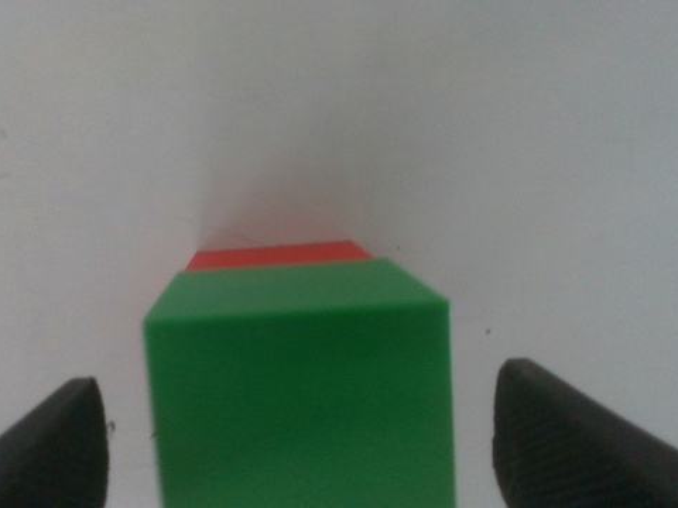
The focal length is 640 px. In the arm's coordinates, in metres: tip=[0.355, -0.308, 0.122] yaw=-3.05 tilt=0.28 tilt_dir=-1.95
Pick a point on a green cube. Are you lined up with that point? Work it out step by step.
Green cube: pixel (301, 381)
Where the gripper would land: (307, 419)
Error right in the image ≈ -0.001 m
Error up in the image ≈ 0.007 m
Image right, in the arm's axes = (cos(yaw), sin(yaw)) = (cos(-3.05), sin(-3.05)) = (-0.996, -0.091)
Image up, in the arm's axes = (-sin(yaw), cos(yaw)) = (0.091, -0.996)
Move = error right × image right + error up × image up = -0.001 × (-0.996, -0.091) + 0.007 × (0.091, -0.996) = (0.002, -0.007) m
Goal = tip + move = (0.355, -0.308) + (0.002, -0.007) = (0.357, -0.315) m
Length of the move = √(0.002² + (-0.007)²) = 0.007 m
Lined up (within 0.02 m)? 0.007 < 0.02, so yes
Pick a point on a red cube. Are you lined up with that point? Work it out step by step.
Red cube: pixel (276, 254)
Where the gripper would land: (307, 419)
Error right in the image ≈ 0.002 m
Error up in the image ≈ 0.024 m
Image right, in the arm's axes = (cos(yaw), sin(yaw)) = (cos(-3.05), sin(-3.05)) = (-0.996, -0.091)
Image up, in the arm's axes = (-sin(yaw), cos(yaw)) = (0.091, -0.996)
Move = error right × image right + error up × image up = 0.002 × (-0.996, -0.091) + 0.024 × (0.091, -0.996) = (0.000, -0.024) m
Goal = tip + move = (0.355, -0.308) + (0.000, -0.024) = (0.355, -0.332) m
Length of the move = √(0.000² + (-0.024)²) = 0.024 m
Lined up (within 0.02 m)? 0.024 ≥ 0.02, so no
